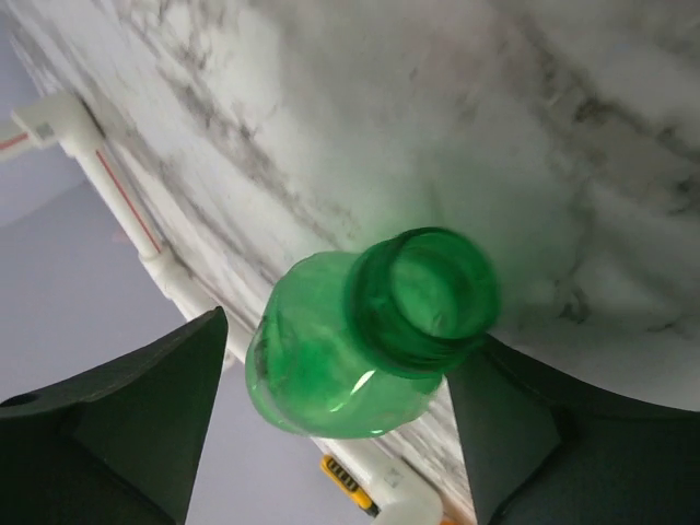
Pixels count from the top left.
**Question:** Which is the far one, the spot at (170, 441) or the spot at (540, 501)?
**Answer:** spot at (170, 441)

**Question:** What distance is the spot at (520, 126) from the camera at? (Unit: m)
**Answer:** 0.087

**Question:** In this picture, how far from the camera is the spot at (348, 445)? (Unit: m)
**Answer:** 0.321

